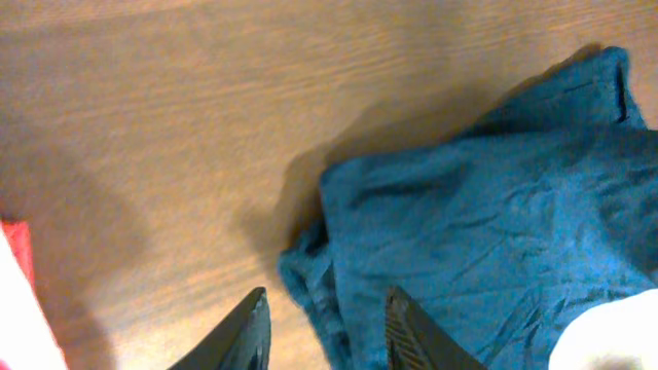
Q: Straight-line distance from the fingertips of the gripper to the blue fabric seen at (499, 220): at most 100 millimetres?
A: no
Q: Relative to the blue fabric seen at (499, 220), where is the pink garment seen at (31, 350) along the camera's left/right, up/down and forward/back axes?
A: left by 404 millimetres, down by 96 millimetres, back by 71 millimetres
